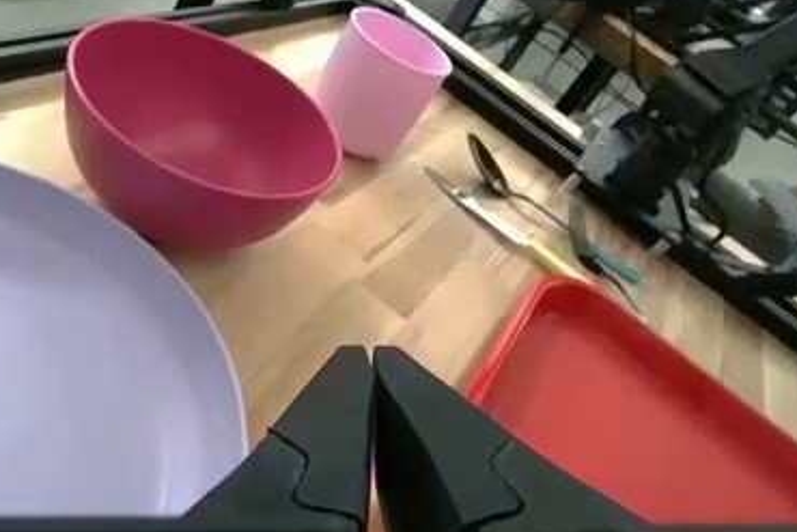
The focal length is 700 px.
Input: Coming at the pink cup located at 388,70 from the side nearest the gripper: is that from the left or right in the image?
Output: left
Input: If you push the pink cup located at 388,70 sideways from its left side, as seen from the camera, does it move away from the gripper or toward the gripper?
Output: away from the gripper
